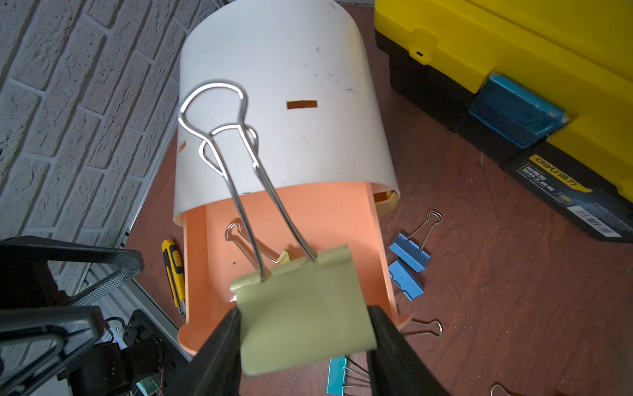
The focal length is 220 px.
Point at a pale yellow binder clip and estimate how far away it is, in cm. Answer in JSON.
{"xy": [282, 319], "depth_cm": 8.1}
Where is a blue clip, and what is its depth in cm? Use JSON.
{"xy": [401, 274], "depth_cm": 32.3}
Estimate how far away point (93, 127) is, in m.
0.476
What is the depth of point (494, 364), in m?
0.286
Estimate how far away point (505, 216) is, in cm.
30.3
